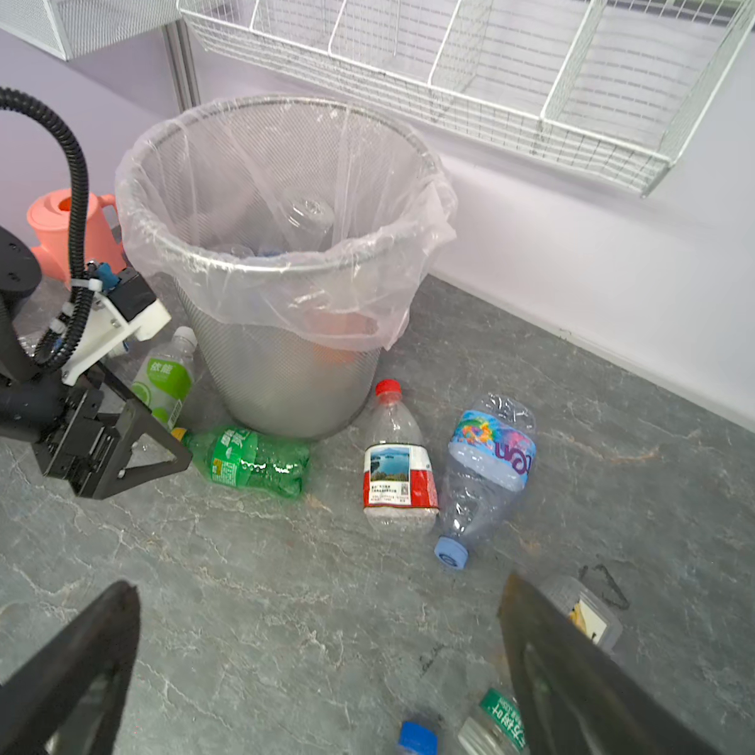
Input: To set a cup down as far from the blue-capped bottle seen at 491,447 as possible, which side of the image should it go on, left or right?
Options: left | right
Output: left
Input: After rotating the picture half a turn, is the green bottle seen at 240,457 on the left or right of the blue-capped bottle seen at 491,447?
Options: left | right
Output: right
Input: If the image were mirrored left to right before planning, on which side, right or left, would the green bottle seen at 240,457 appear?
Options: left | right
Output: right
